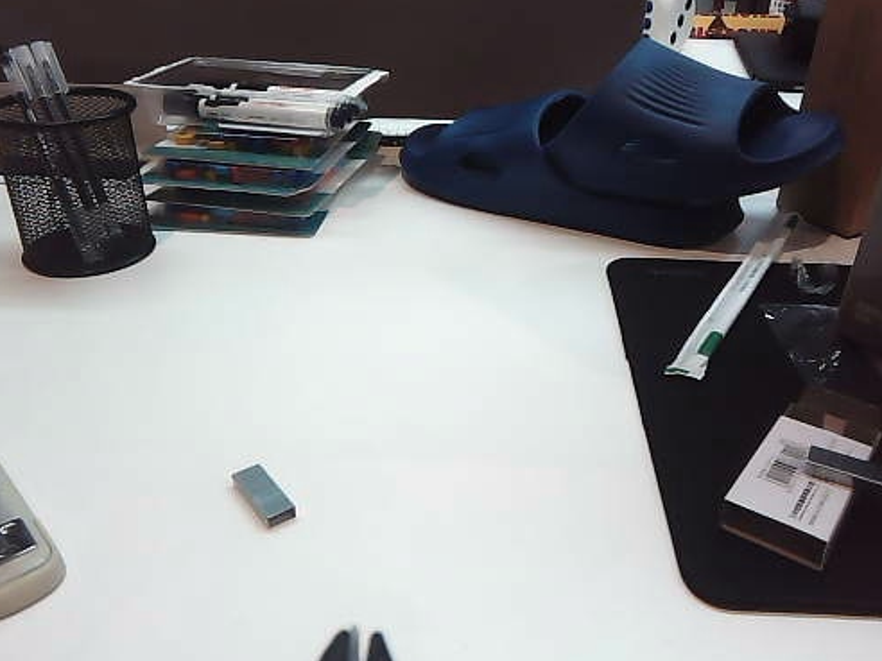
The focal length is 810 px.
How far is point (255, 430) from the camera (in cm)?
37.7
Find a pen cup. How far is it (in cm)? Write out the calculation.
Location: (72, 176)
Edges: (58, 120), (79, 275)
Span in pixels = √((79 − 58)² + (275 − 120)²) = 156 px
Actual span ≈ 9.5 cm
Depth = focal length × actual span / span in pixels = 810 × 9.5 / 156 = 49.3 cm
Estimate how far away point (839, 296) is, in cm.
47.9
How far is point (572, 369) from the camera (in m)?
0.42
